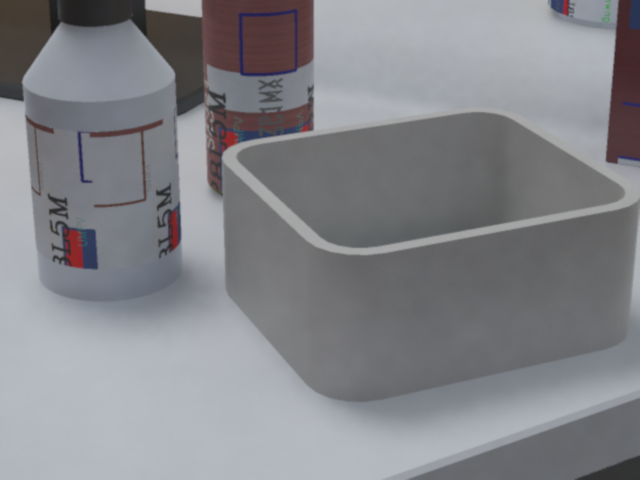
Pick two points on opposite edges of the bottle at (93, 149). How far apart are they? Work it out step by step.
Physical span ≈ 6.2 cm
Endpoints: (28, 153), (177, 145)
Apparent span = √((177 - 28)² + (153 - 145)²) = 149 px
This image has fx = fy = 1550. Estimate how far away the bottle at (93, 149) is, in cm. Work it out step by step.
Depth = focal length × physical span / apparent span = 1550 × 6.2 / 149 = 64.5 cm
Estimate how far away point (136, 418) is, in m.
0.568
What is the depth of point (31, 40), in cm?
96.7
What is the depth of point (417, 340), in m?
0.576
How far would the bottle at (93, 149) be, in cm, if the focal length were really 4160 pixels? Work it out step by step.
Depth = focal length × physical span / apparent span = 4160 × 6.2 / 149 = 173.1 cm
